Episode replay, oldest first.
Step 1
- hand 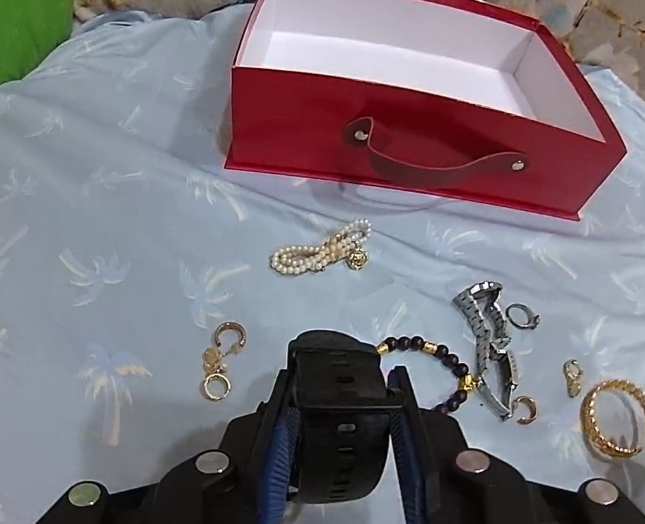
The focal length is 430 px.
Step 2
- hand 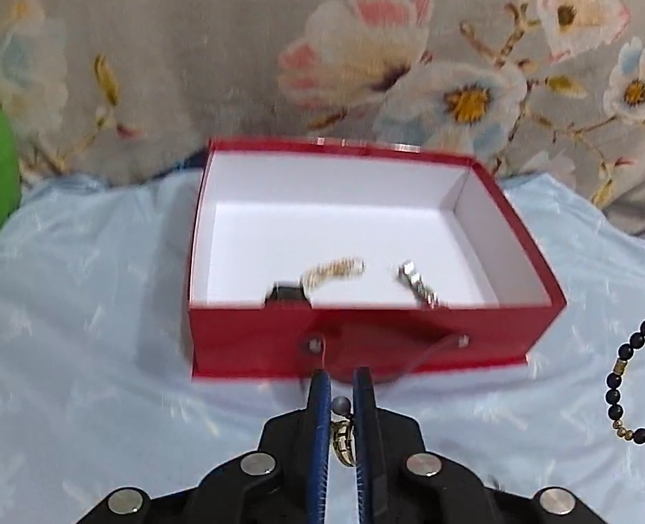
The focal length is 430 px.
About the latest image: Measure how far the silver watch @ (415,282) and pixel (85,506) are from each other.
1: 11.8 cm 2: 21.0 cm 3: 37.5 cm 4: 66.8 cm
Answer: 3
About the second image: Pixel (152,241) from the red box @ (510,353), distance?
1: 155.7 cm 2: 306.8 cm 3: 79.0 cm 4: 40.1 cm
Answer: 4
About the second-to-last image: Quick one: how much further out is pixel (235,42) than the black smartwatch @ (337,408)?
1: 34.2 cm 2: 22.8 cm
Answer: 1
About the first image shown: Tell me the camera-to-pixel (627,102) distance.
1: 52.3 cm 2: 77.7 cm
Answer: 1
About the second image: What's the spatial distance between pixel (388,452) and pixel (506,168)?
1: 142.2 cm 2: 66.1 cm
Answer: 2
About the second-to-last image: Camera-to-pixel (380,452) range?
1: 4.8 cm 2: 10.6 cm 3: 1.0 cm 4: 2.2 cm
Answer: 2
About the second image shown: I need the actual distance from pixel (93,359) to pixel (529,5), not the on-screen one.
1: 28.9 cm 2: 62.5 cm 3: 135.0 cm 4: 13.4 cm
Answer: 2
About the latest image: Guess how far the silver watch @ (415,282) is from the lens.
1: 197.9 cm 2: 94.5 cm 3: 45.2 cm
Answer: 3
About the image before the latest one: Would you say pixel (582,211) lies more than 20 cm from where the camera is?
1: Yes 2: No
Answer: 1
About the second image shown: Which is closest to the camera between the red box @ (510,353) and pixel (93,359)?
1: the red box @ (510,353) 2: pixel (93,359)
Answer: 2
